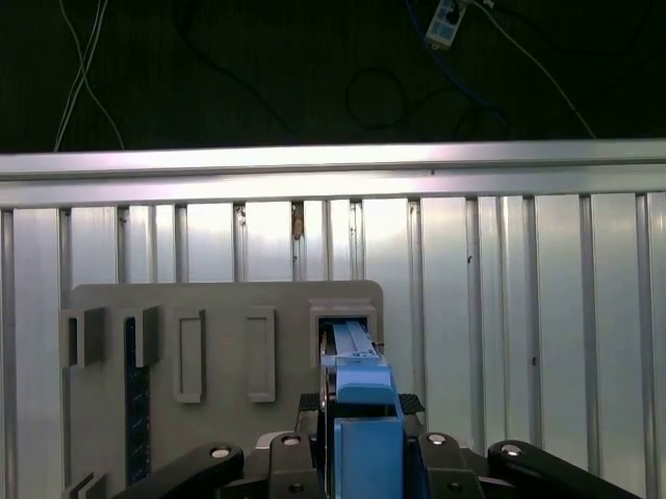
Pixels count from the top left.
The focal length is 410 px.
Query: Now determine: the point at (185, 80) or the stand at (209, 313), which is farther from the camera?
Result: For the point at (185, 80) versus the stand at (209, 313), the deeper object is the point at (185, 80).
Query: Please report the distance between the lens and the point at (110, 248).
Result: The depth of the point at (110, 248) is 28.1 centimeters.
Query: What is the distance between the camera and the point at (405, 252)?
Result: In camera coordinates, the point at (405, 252) has a depth of 28.3 centimeters.
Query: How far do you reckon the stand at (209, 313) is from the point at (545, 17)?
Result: Measured in 3D, the distance from the stand at (209, 313) to the point at (545, 17) is 128.5 centimeters.
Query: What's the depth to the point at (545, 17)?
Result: The distance from the camera to the point at (545, 17) comes out to 112.2 centimeters.
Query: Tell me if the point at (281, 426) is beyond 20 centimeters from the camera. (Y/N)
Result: Y
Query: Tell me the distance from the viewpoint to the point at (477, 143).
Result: Seen from the camera, the point at (477, 143) lies at a depth of 28.2 centimeters.
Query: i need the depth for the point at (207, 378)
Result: From the viewpoint of this photo, the point at (207, 378) is 27.0 centimeters away.
